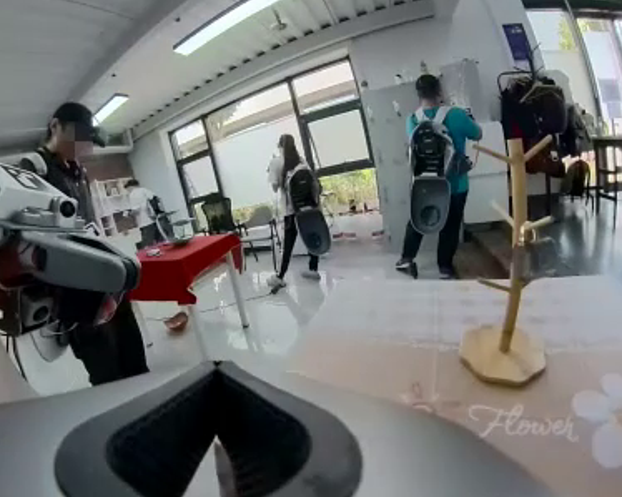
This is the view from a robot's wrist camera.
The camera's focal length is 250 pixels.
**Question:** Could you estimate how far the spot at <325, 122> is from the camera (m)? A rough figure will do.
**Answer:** ~3.67 meters

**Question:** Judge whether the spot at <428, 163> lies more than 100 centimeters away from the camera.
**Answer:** yes

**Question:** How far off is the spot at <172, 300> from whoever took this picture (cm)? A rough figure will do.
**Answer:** ~132 centimeters

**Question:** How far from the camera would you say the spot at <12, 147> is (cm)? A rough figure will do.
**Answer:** ~199 centimeters

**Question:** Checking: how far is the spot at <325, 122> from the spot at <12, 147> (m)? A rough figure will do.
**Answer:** ~5.22 meters

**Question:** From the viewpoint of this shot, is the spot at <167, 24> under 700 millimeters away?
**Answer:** no

